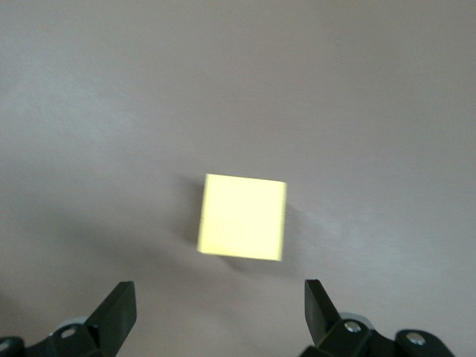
(1) Grasp planning: width of the yellow block (m)?
Solution: It measures about 0.062 meters.
